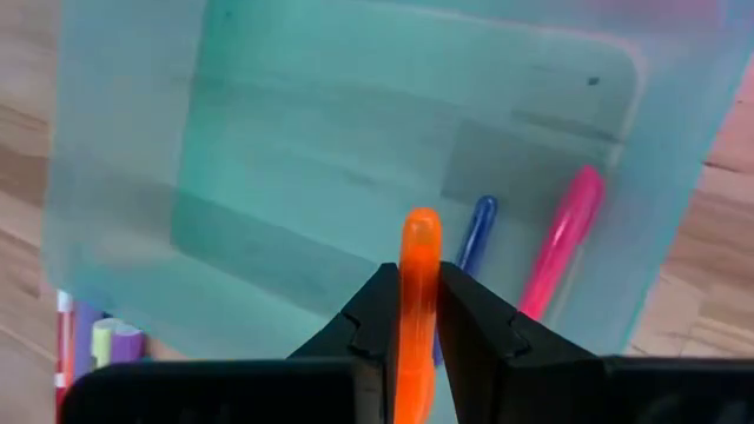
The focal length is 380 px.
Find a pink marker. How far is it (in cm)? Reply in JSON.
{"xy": [563, 240], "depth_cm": 16.2}
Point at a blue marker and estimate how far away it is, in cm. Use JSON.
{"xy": [473, 233], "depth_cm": 17.9}
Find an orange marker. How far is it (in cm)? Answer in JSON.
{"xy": [420, 240], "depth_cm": 11.1}
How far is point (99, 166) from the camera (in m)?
0.267
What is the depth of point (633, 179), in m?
0.160
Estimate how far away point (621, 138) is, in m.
0.160
